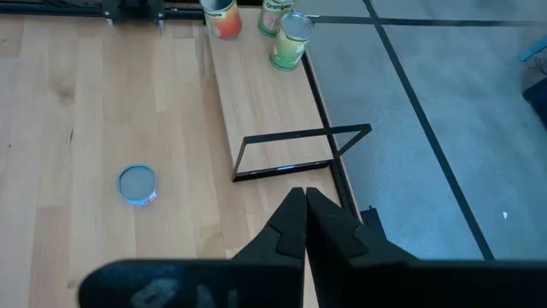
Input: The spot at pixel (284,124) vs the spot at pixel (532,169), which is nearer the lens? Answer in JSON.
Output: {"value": "spot at pixel (284,124)"}
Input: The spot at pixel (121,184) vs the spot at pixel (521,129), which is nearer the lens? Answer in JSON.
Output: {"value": "spot at pixel (121,184)"}
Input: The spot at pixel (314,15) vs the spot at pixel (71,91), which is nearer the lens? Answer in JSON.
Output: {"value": "spot at pixel (71,91)"}
